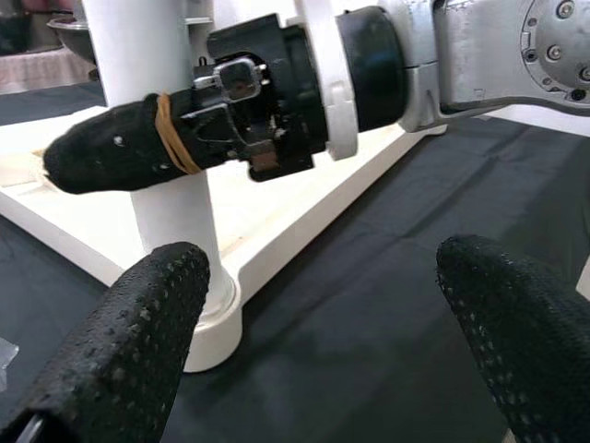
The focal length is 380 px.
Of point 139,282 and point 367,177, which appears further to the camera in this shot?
point 367,177

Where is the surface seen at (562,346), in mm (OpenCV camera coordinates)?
(43, 21, 61)

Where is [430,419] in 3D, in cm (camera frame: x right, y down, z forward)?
(6.5, 9.9, 18.5)

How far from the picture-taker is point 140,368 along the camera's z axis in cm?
6.3

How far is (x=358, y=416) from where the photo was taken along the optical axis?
0.185 m

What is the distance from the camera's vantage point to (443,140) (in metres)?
0.514

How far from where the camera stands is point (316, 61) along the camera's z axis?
129 mm

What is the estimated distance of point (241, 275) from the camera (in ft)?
0.754

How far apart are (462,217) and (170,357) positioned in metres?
0.325

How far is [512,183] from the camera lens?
16.11 inches

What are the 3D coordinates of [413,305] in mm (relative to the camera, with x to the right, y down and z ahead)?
(75, 57, 249)

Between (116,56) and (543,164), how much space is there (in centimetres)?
48.2

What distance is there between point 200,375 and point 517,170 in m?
0.415

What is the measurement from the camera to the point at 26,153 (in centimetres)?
36.1

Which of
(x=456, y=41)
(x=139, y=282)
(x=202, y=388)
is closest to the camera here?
(x=139, y=282)

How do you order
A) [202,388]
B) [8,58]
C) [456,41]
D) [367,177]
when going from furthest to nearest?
[8,58]
[367,177]
[202,388]
[456,41]

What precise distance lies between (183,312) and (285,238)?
18.3 centimetres

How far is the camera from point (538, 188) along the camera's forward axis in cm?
40.1

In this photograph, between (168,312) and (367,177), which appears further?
(367,177)

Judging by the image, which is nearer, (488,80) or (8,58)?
(488,80)

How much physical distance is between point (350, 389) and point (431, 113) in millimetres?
142

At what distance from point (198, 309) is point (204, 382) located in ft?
0.405

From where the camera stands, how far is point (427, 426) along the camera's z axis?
0.182 m
